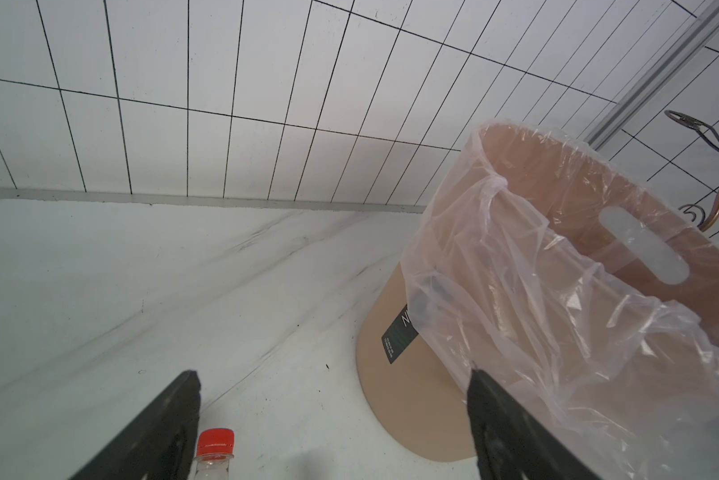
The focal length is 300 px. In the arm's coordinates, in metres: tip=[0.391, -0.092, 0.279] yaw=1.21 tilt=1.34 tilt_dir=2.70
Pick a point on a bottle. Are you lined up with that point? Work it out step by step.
Bottle: at (214, 454)
Spot straight below the gripper: below the image
Error right in the image ≈ -0.018 m
Error up in the image ≈ 0.025 m
Image right, in the arm's axes = (cos(yaw), sin(yaw)) = (cos(1.21), sin(1.21)) = (0.353, 0.936)
Image up, in the arm's axes = (-sin(yaw), cos(yaw)) = (-0.936, 0.353)
Move = error right * image right + error up * image up = -0.018 * (0.353, 0.936) + 0.025 * (-0.936, 0.353) = (-0.030, -0.008) m
Goal = tip + move = (0.391, -0.092) + (-0.030, -0.008) = (0.361, -0.100) m
Length of the move = sqrt((-0.030)^2 + (-0.008)^2) = 0.031 m
Lined up (within 0.02 m)? 0.031 >= 0.02, so no
